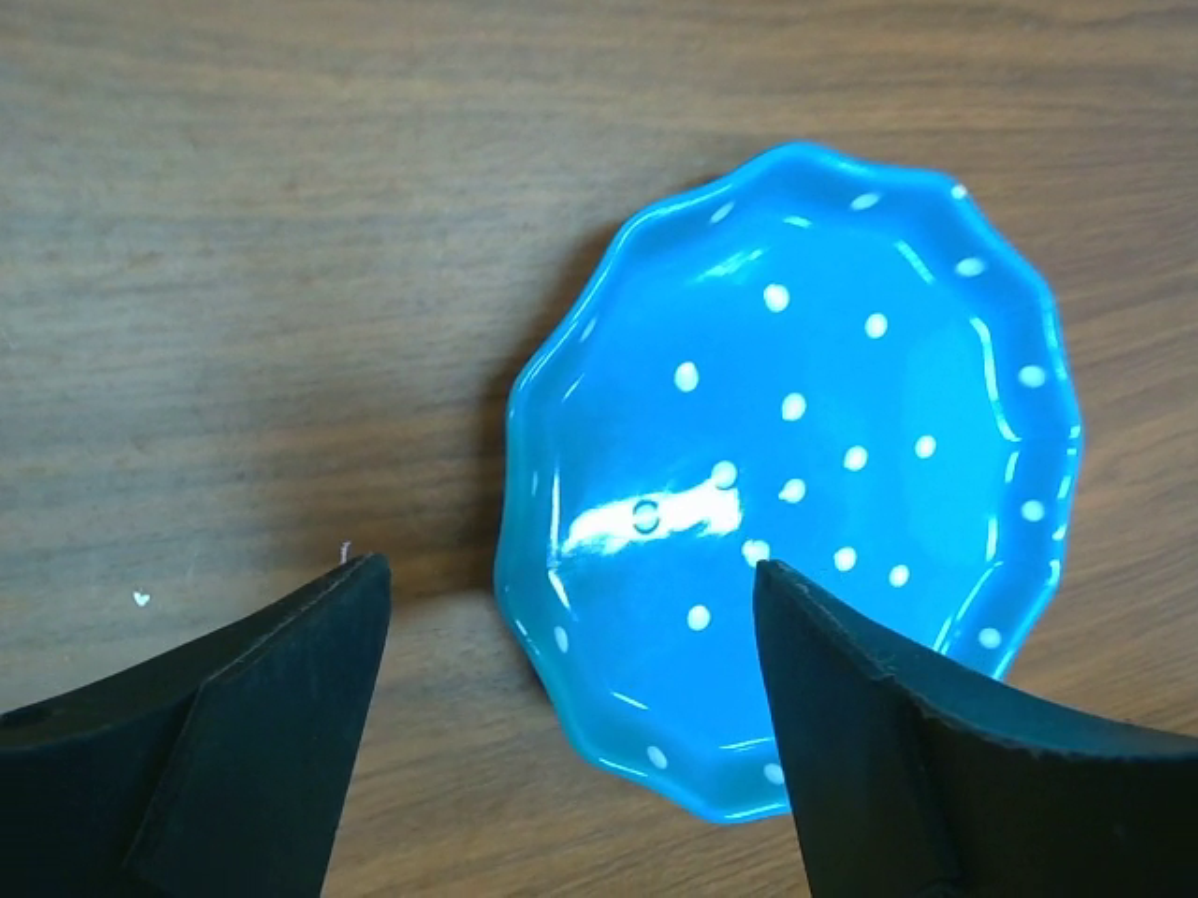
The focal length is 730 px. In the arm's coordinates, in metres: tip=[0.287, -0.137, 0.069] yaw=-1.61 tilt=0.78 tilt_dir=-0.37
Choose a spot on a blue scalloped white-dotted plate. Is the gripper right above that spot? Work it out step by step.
Blue scalloped white-dotted plate: at (794, 468)
Going straight down, the gripper lands at: (527, 534)
Error right in the image ≈ 0.085 m
Error up in the image ≈ 0.012 m
Image right, in the arm's axes = (cos(yaw), sin(yaw)) = (cos(-1.61), sin(-1.61)) = (-0.039, -0.999)
Image up, in the arm's axes = (-sin(yaw), cos(yaw)) = (0.999, -0.039)
Move = error right × image right + error up × image up = 0.085 × (-0.039, -0.999) + 0.012 × (0.999, -0.039) = (0.009, -0.085) m
Target = tip + move = (0.287, -0.137) + (0.009, -0.085) = (0.296, -0.222) m
Distance to move = √(0.009² + (-0.085)²) = 0.085 m
Lined up (within 0.02 m)? 0.085 ≥ 0.02, so no
